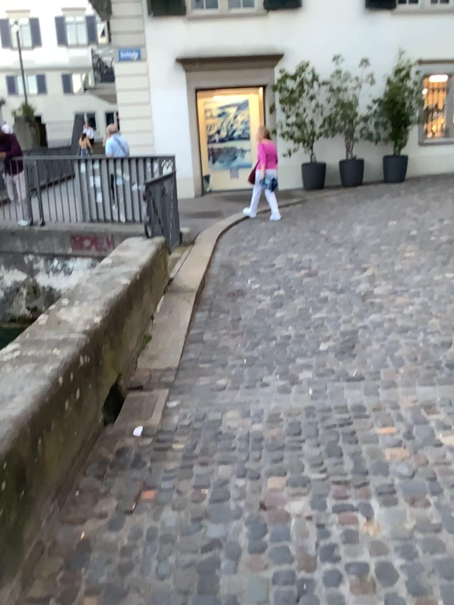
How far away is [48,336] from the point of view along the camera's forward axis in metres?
3.51

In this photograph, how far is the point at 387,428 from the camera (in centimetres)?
341

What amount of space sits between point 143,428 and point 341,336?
189 cm

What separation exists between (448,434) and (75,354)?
1937 millimetres

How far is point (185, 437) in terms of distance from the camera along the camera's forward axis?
3566 millimetres

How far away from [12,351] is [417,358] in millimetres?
2634

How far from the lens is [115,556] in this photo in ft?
8.42

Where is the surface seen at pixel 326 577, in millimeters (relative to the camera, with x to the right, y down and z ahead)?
(355, 985, 2313)

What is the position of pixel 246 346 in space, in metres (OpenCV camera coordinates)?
(0.15, 0.34, 4.98)

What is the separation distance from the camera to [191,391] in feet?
13.8

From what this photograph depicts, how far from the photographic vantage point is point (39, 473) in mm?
2643

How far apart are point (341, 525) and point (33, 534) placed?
1223 millimetres

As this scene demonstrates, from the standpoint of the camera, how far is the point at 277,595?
224 centimetres

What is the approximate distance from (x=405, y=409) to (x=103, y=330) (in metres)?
1.84

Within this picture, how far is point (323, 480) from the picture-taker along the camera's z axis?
9.73 feet

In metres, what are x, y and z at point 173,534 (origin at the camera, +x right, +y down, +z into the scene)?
(-0.22, 0.96, 2.67)

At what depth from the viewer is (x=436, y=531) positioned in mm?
2503
